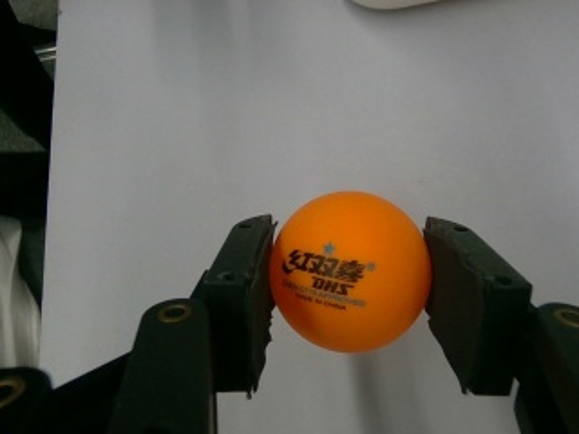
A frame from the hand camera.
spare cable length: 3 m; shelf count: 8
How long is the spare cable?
The spare cable is 3 m long.
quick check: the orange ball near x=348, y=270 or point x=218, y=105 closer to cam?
The closer one is the orange ball near x=348, y=270.
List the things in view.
In view are an orange ball with printed writing, black gripper fingers, a white surface, part of a white object at the top edge, and dark and pale items at the left edge.
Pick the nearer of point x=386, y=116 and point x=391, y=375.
Going with point x=391, y=375.
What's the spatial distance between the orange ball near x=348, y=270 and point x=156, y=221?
roughly 13.4 centimetres
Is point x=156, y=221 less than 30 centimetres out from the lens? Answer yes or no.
yes
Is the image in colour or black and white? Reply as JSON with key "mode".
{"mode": "colour"}
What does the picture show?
A black two-fingered gripper holds an orange table tennis ball above a plain white surface.
